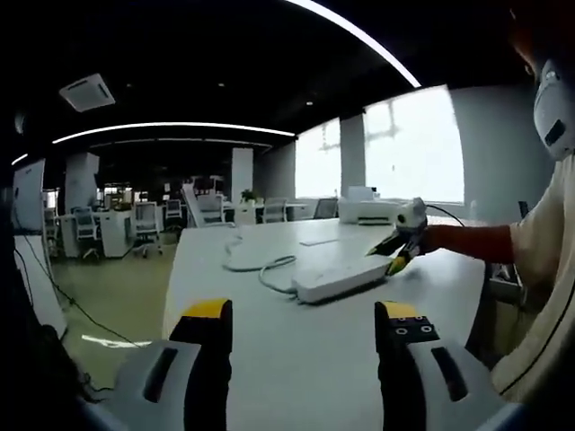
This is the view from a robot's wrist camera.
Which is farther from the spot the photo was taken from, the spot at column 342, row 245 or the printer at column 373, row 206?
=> printer at column 373, row 206
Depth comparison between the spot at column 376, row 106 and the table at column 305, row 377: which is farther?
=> spot at column 376, row 106
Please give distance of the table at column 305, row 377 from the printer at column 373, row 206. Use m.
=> 1.23
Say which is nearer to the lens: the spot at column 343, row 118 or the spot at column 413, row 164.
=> spot at column 413, row 164
